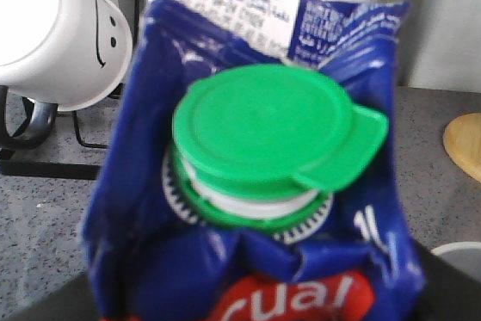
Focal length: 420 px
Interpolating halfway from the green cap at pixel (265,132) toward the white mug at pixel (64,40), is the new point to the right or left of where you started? Left
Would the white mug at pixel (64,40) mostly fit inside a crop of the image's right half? No
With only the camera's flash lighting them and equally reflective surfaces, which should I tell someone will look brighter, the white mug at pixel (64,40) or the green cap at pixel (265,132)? The green cap
